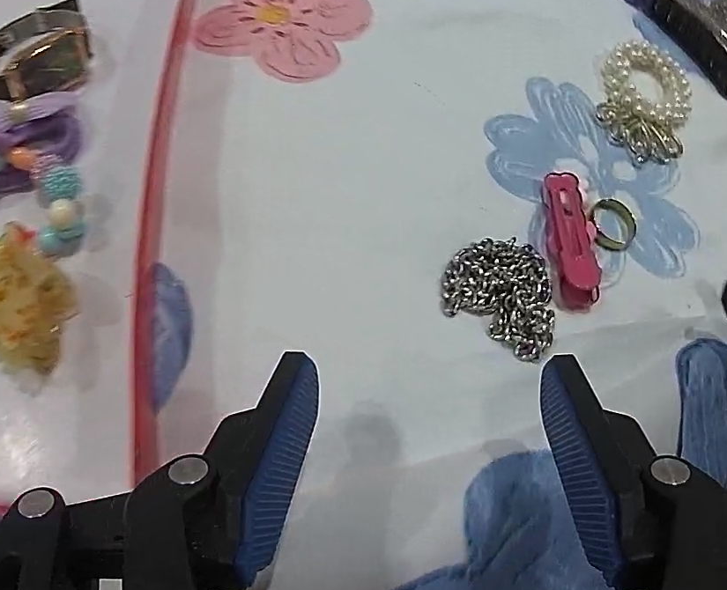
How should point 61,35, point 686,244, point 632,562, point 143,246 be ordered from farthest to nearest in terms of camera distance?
point 686,244
point 61,35
point 143,246
point 632,562

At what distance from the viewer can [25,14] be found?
0.205 meters

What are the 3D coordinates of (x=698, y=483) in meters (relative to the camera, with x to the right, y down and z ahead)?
(0.049, 0.030, 0.068)

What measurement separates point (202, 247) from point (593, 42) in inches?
9.29

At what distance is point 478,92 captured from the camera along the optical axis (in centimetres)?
22.7

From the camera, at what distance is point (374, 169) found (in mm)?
201

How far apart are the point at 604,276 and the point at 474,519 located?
0.394 feet

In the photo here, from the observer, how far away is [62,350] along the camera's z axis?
0.153m

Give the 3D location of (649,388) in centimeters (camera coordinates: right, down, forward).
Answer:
(9.2, 3.3, 15.9)

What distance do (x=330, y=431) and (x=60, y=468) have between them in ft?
0.276

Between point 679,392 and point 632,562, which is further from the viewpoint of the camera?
point 679,392

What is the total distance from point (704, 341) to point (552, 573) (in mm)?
104

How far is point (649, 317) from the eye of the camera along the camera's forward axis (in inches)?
7.70

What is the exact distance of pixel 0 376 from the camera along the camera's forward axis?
146 mm

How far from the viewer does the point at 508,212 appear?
205mm

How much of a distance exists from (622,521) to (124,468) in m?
0.132

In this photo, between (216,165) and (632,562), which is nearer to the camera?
(632,562)

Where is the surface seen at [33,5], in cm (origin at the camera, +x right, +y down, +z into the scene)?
(-17.2, -13.6, 20.8)

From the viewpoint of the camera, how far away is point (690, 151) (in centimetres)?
24.3

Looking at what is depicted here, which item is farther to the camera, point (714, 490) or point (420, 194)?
point (420, 194)

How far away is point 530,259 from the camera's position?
19.7cm

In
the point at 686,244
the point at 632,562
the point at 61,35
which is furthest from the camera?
the point at 686,244

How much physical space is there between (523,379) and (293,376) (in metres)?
0.092
